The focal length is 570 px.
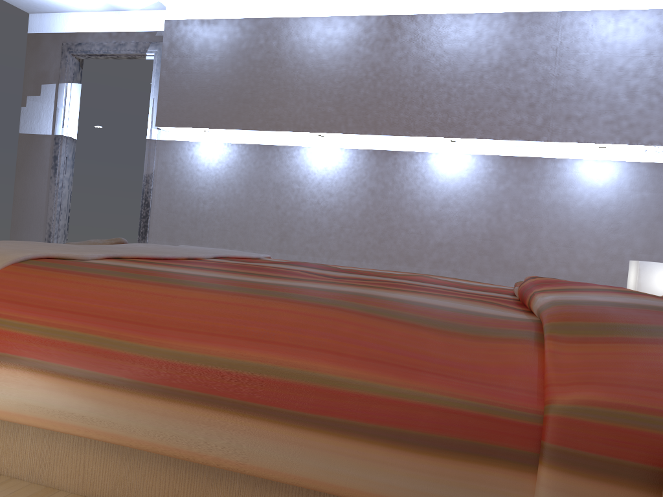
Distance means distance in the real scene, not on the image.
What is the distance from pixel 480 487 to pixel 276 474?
1.21ft

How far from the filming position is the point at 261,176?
447 cm

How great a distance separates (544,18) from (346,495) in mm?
3525

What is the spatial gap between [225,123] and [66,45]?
186 cm

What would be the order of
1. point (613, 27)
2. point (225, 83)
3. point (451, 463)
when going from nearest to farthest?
point (451, 463) < point (613, 27) < point (225, 83)

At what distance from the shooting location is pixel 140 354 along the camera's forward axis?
1.16 m

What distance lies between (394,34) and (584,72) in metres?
1.26

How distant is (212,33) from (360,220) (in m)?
1.81

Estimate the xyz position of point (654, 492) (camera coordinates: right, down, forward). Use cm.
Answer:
(49, 37, 87)

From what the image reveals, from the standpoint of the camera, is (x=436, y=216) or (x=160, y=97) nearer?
(x=436, y=216)

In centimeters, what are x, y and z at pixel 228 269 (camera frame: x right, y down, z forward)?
(-31, 6, 175)

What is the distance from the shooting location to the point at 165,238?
470cm

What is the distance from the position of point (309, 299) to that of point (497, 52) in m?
3.10

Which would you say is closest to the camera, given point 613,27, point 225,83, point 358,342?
point 358,342

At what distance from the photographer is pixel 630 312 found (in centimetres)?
104

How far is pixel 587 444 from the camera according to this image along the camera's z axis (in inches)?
35.8

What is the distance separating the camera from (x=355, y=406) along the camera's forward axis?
1042 millimetres

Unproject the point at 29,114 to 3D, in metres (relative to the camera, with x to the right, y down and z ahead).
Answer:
(-2.69, -1.19, 5.11)

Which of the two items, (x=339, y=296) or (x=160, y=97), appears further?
(x=160, y=97)

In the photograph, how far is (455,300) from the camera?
141cm

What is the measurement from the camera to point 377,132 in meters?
3.98

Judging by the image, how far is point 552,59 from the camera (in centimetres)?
366

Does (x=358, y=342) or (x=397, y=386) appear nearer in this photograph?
(x=397, y=386)
